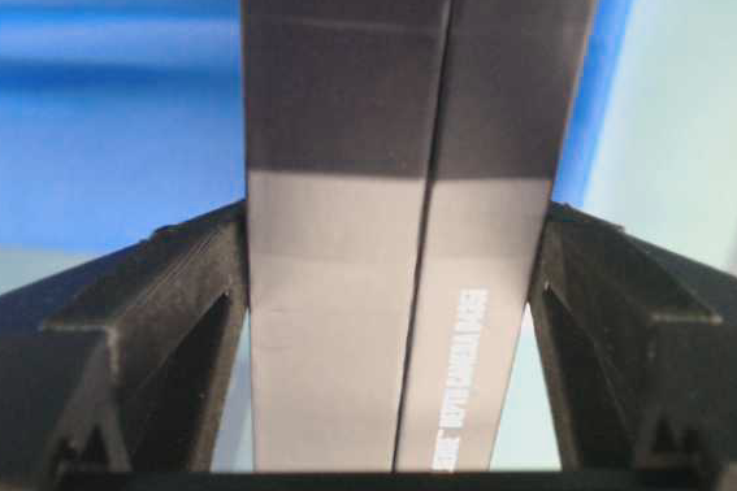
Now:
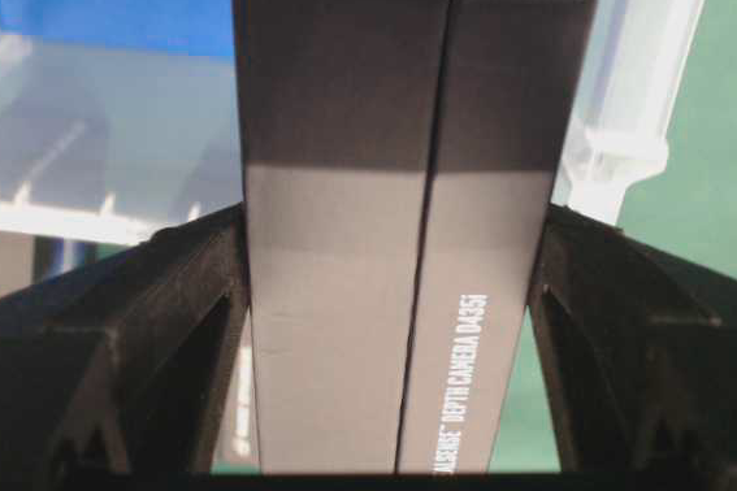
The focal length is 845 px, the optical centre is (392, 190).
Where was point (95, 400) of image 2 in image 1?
on the gripper
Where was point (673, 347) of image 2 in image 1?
on the gripper
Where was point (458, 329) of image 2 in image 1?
moved
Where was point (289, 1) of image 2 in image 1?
moved
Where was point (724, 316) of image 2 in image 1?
on the gripper
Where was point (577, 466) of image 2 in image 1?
on the gripper
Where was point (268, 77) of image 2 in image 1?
moved
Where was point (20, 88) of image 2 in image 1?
out of view
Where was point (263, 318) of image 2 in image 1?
moved
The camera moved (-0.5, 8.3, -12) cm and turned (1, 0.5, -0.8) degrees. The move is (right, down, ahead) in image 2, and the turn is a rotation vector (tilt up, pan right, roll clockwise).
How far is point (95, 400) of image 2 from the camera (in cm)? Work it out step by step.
In image 1: it moves with the camera, so can't triangulate
Depth by eye ≈ 8.7 cm
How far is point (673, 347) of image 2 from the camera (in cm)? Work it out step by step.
In image 1: it moves with the camera, so can't triangulate
Depth by eye ≈ 8.8 cm
